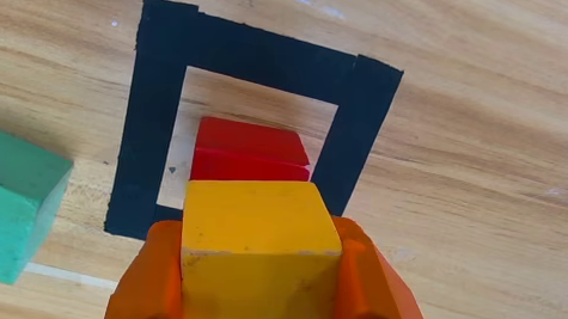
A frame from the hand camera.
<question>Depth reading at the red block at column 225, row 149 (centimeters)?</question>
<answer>roughly 15.9 centimetres</answer>
